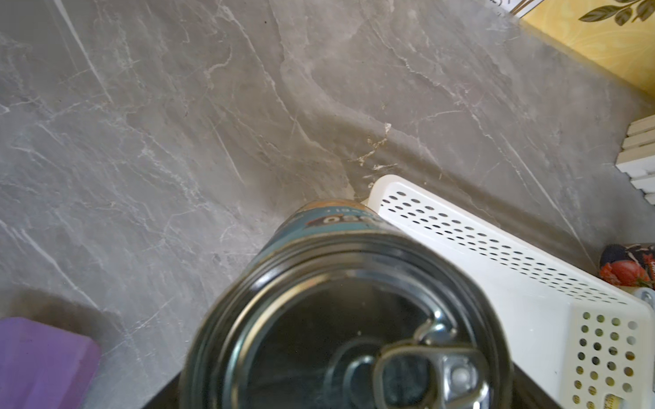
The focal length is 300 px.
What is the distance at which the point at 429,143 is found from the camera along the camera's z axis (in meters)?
0.348

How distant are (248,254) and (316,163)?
4.29 inches

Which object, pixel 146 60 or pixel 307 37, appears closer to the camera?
pixel 146 60

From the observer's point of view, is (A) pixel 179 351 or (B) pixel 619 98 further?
(B) pixel 619 98

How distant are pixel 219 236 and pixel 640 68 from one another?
68.6cm

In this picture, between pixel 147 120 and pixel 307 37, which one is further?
pixel 307 37

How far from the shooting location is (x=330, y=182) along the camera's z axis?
0.311m

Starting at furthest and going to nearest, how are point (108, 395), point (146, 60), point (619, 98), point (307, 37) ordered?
point (619, 98) → point (307, 37) → point (146, 60) → point (108, 395)

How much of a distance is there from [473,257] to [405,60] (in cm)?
23.6

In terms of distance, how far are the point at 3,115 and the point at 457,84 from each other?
0.450m

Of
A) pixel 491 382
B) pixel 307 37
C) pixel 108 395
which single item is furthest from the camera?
pixel 307 37

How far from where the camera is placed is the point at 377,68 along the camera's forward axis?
1.129ft

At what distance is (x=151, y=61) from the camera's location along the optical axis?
285 millimetres

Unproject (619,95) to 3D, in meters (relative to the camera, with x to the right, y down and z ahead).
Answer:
(0.477, -0.167, 0.450)

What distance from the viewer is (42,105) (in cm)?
26.0

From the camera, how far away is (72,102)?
0.265 m

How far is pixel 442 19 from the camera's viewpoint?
1.243ft

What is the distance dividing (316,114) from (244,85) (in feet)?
0.253

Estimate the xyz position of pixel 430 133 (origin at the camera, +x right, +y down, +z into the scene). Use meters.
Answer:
(0.126, -0.081, 0.350)

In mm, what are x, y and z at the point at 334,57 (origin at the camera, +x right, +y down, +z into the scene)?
(9, -155, 332)

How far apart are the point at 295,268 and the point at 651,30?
0.632 m

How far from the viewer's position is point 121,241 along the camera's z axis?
0.261m

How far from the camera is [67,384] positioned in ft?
0.748
